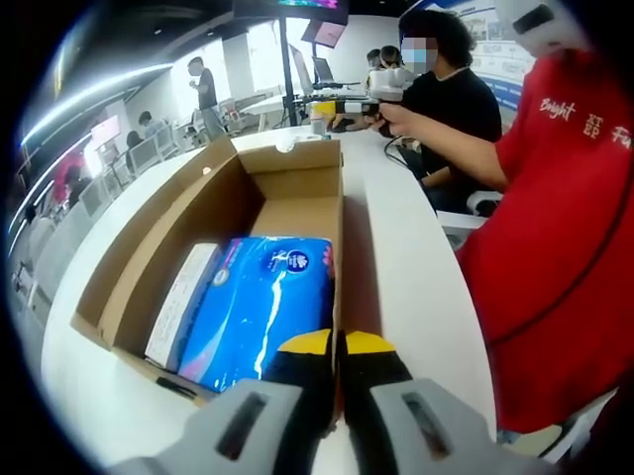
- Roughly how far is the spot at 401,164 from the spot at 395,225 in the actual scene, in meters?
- That's roughly 0.194m.
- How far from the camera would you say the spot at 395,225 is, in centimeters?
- Its depth is about 26.3cm.
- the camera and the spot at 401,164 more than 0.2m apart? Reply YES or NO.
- YES.
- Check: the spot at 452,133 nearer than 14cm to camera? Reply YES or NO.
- NO.
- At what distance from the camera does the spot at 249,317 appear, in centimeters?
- Maybe 12.0cm.
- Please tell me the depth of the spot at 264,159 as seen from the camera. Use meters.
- 0.267m.
